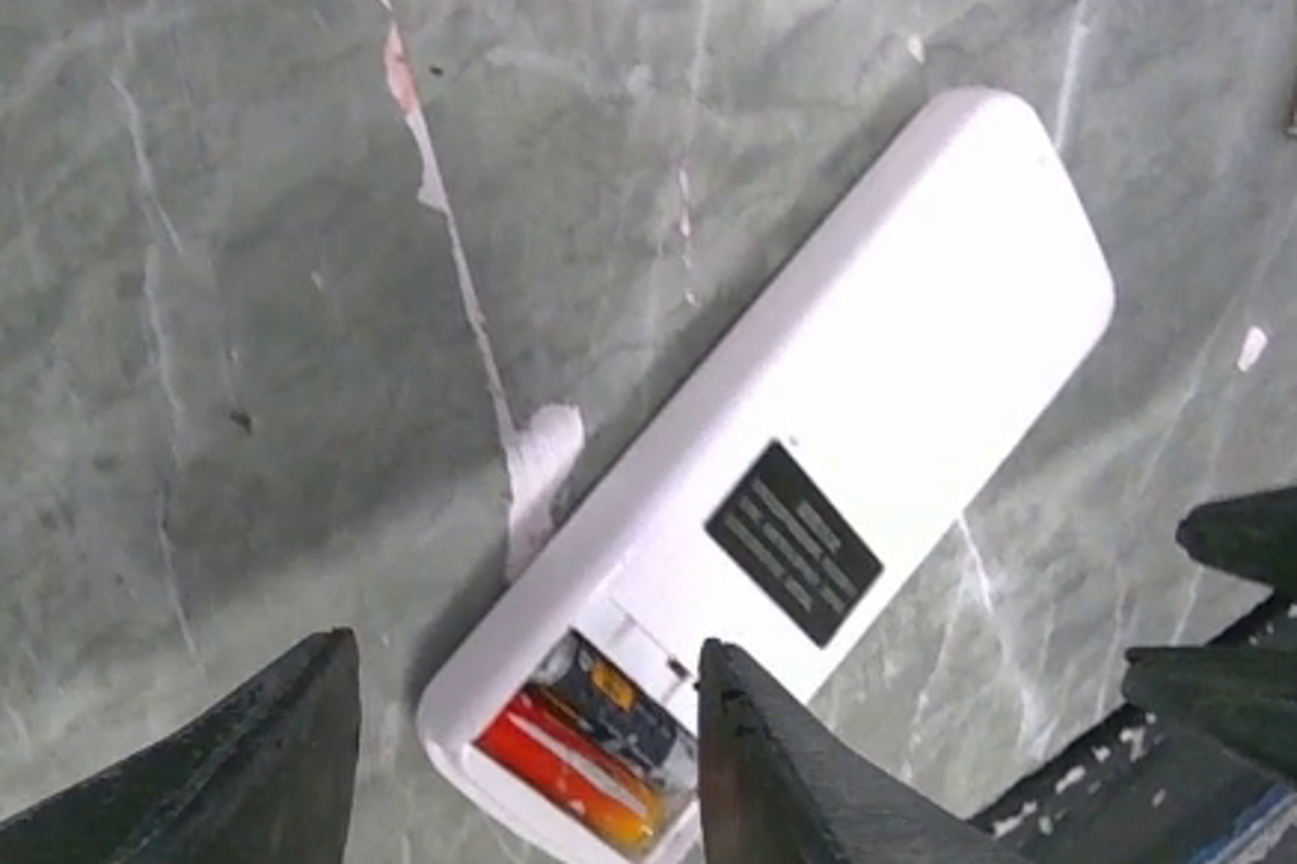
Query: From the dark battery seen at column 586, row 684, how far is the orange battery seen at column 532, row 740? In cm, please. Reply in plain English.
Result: Straight-line distance, the dark battery seen at column 586, row 684 to the orange battery seen at column 532, row 740: 1.1 centimeters.
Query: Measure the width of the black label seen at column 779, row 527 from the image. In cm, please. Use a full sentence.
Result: The black label seen at column 779, row 527 measures 1.6 centimeters across.
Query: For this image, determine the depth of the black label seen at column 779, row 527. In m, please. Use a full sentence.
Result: Looking through the camera, the black label seen at column 779, row 527 is about 0.192 meters away.
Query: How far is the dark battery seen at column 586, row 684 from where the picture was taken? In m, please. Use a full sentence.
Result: The dark battery seen at column 586, row 684 sits 0.187 meters from the camera.
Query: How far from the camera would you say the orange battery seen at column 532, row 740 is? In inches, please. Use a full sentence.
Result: Seen from the camera, the orange battery seen at column 532, row 740 lies at a depth of 7.3 inches.
